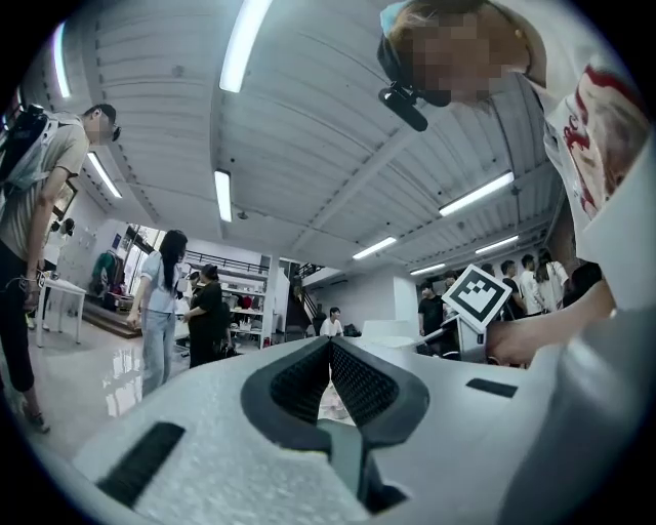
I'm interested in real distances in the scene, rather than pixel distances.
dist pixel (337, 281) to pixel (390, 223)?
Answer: Roughly 4.2 m in a straight line.
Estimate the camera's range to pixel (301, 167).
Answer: Looks like 2.0 m.
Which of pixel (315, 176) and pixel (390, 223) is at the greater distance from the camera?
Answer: Pixel (390, 223) is more distant.
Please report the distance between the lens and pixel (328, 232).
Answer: I'd estimate 3.7 m.
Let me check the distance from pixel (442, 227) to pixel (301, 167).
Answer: My estimate is 3.1 m.
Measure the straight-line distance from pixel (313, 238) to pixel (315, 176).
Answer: That's roughly 1.9 m.
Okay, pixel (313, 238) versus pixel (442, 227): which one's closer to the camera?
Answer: Pixel (442, 227) sits closer.
